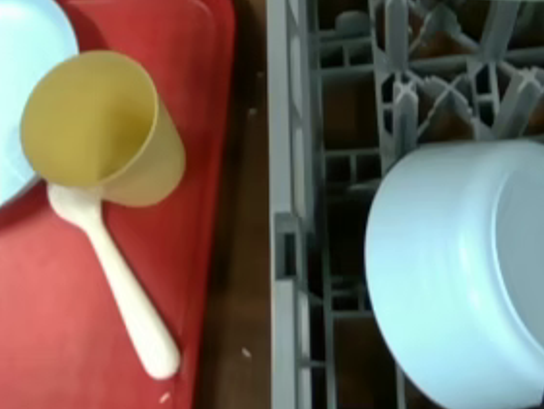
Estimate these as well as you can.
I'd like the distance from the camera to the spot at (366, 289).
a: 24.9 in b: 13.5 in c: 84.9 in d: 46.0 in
b: 13.5 in
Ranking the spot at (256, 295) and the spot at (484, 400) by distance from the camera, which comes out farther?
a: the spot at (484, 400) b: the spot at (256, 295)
b: the spot at (256, 295)
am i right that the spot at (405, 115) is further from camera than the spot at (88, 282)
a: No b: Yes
a: No
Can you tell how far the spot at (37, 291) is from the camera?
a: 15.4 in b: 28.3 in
a: 15.4 in
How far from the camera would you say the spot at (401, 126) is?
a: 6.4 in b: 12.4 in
b: 12.4 in
